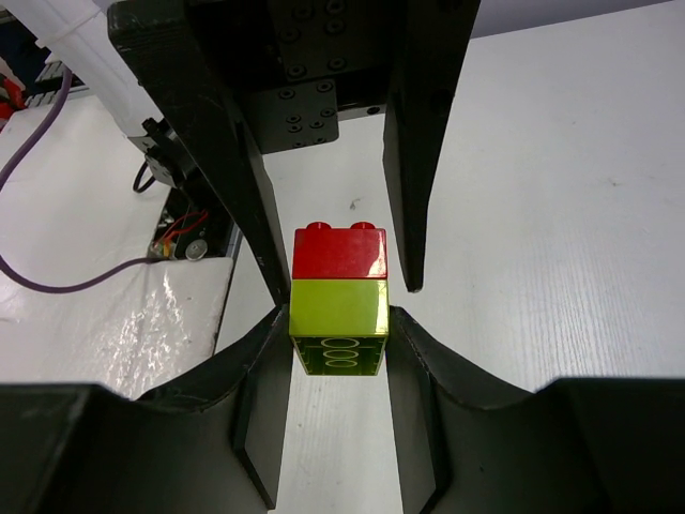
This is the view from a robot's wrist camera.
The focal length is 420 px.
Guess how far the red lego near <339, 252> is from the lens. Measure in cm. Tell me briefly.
14.2 cm from the camera.
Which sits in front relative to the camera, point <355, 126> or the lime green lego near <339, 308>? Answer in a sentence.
The lime green lego near <339, 308> is nearer.
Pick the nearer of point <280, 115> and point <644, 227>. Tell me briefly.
Should be point <280, 115>.
